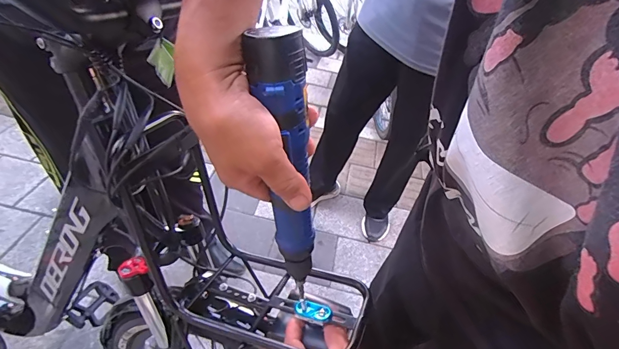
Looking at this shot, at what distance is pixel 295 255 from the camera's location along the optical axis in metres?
0.399

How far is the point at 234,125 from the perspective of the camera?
277 millimetres

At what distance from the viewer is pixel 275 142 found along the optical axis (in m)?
0.294

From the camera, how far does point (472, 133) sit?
23.9cm

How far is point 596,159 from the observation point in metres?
0.210

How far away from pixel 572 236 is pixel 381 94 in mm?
1062

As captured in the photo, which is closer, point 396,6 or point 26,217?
point 396,6

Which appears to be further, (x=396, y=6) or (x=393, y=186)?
(x=393, y=186)

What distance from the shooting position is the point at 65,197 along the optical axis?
1.686 feet

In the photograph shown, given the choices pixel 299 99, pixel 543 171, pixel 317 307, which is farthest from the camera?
pixel 317 307

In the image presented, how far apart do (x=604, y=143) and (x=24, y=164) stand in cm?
187.3

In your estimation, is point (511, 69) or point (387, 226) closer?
point (511, 69)

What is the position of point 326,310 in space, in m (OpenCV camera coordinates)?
(0.022, 0.169, 0.459)

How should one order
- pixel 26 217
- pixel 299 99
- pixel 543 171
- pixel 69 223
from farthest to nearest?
pixel 26 217
pixel 69 223
pixel 299 99
pixel 543 171

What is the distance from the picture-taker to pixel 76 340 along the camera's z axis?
1049 mm

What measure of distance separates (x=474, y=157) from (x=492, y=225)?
2.06 inches

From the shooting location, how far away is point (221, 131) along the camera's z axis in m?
0.279

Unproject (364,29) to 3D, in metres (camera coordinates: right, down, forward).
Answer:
(0.157, -0.415, 1.057)

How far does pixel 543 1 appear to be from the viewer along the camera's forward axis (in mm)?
184

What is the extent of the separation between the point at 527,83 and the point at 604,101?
1.48 inches

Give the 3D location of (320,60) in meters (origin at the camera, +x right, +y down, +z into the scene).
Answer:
(0.079, -0.791, 2.575)

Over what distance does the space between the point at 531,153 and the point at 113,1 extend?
1.164 ft

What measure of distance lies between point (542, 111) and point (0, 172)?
184.2 cm
